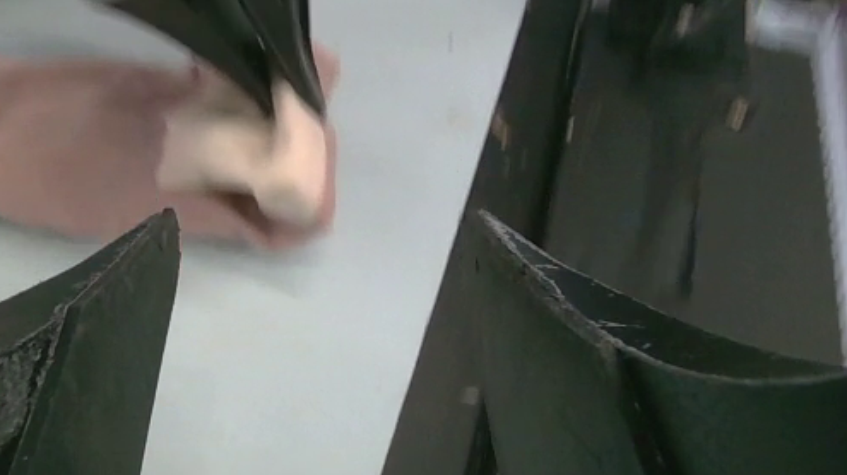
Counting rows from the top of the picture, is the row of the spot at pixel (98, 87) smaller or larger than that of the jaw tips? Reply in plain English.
The row number is smaller for the spot at pixel (98, 87).
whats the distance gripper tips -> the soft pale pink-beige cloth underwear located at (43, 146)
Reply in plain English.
Distance is 0.174 metres.
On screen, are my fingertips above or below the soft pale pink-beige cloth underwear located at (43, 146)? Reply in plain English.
In the camera image, the fingertips are below the soft pale pink-beige cloth underwear located at (43, 146).
